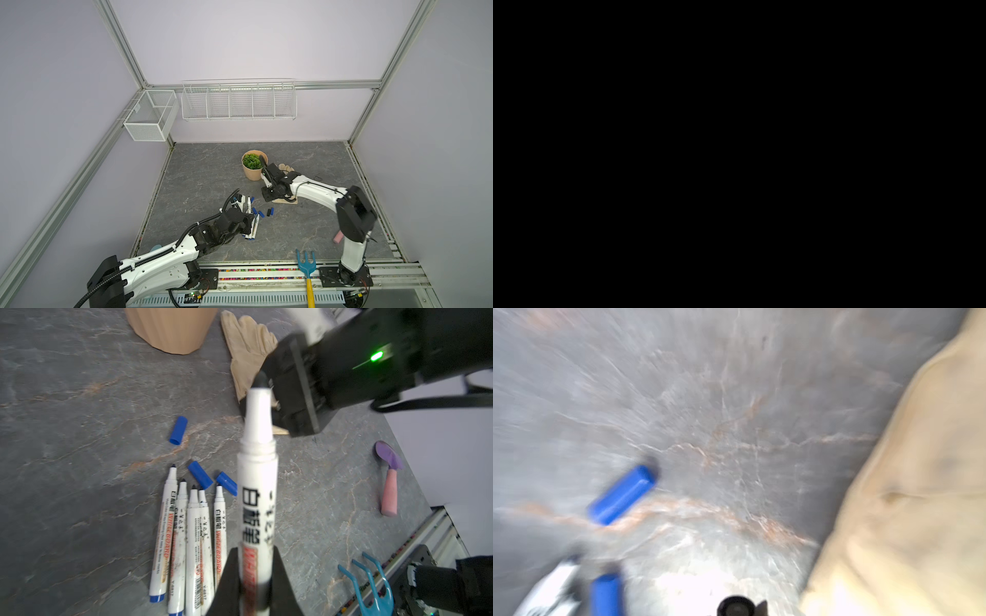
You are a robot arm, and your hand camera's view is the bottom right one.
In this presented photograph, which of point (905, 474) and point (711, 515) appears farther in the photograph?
point (711, 515)

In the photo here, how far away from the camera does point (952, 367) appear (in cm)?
11.9

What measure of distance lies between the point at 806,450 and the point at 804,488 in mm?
17

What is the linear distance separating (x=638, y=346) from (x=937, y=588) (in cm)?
17.8

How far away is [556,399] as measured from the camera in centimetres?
15.3

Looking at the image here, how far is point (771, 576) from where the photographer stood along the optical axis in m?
0.142

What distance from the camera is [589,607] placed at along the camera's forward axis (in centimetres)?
15.7

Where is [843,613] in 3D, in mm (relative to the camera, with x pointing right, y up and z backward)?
(48, -66, -130)

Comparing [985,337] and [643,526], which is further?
[643,526]

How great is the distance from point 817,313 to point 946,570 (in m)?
0.123

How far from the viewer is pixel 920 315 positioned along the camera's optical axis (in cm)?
12.8

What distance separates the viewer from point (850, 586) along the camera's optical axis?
0.419 feet

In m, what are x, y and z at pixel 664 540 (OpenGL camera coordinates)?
(-0.040, -0.039, -0.149)

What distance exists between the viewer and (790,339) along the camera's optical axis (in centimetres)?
13.6

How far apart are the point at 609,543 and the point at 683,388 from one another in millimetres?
89

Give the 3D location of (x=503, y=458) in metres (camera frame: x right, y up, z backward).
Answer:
(-0.136, 0.002, -0.159)

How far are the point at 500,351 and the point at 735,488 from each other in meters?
0.149

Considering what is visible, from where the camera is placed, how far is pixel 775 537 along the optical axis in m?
0.141

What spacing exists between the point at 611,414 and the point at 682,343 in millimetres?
51

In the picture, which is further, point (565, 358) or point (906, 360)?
point (565, 358)

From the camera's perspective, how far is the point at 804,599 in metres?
0.139
